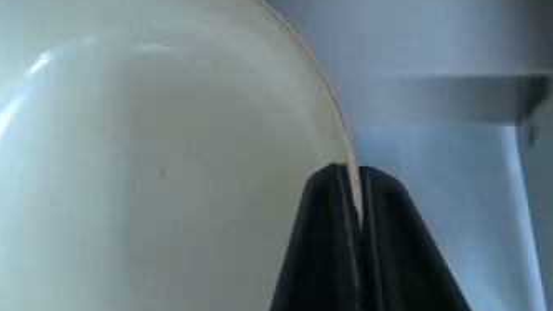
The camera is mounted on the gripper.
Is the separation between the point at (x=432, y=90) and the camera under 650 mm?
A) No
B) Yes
A) No
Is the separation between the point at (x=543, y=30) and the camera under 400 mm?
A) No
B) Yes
A) No
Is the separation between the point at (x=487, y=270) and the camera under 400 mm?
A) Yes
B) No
B) No
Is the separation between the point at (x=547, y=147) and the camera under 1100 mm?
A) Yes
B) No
A) Yes
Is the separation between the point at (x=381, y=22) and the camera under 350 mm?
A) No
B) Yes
A) No
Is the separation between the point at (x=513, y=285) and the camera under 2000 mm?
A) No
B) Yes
B) Yes
